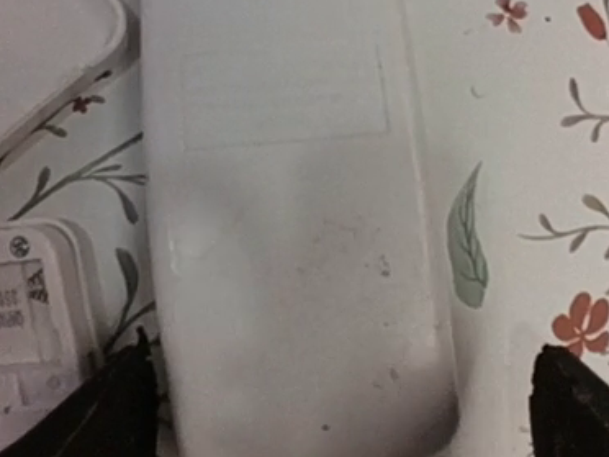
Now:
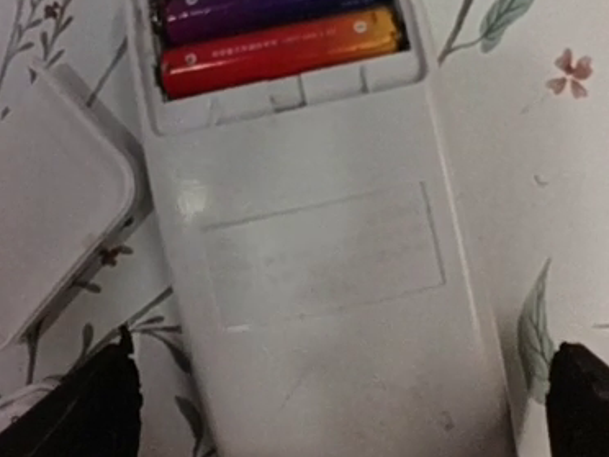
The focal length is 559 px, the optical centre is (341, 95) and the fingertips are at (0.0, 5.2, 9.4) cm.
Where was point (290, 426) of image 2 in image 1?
[232, 253]
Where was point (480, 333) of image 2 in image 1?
[420, 185]
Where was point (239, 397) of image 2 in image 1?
[189, 221]
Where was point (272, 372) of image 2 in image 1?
[222, 195]
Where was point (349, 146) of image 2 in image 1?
[318, 10]
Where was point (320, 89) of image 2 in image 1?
out of view
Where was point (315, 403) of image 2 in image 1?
[259, 231]
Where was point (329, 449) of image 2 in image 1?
[268, 281]
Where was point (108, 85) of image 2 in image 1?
out of view
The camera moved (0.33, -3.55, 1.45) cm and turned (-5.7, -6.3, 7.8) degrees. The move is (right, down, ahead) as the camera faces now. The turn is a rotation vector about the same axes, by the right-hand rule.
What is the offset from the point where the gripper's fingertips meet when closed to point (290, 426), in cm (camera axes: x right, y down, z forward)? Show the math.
In image 1: (232, 253)
Lens distortion: too large to triangulate
Depth by eye ~ 8.4 cm
Right of the camera ~ -0.9 cm
Down from the camera ~ 5.7 cm
From the fingertips = (right, down, depth) - fingertips = (-0.9, 5.7, 8.4) - (0.0, 5.2, 9.4) = (-0.9, 0.5, -1.0) cm
Between the fingers? yes
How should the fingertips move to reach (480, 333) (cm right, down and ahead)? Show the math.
In image 1: (420, 185)
Lens distortion: too large to triangulate
Depth by eye ~ 8.9 cm
Right of the camera ~ 2.4 cm
Down from the camera ~ 4.1 cm
From the fingertips = (right, down, depth) - fingertips = (2.4, 4.1, 8.9) - (0.0, 5.2, 9.4) = (2.4, -1.1, -0.5) cm
Between the fingers? maybe
